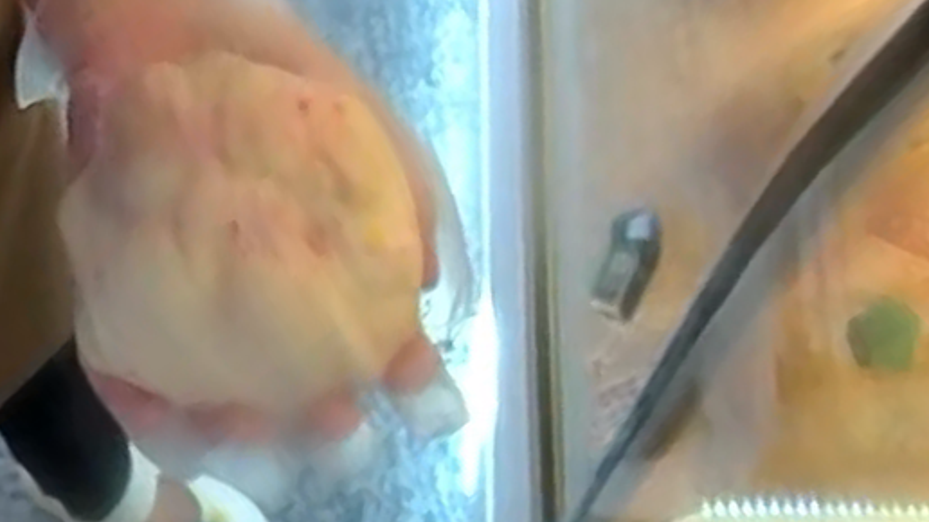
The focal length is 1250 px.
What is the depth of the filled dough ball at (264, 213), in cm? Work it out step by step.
Opposite edges: (230, 52), (230, 405)
True size ≈ 9.0 cm
Size in pixels = 405 - 52 = 353 px
Distance = focal length * true size / size in pixels = 1250 * 9.0 / 353 = 31.9 cm
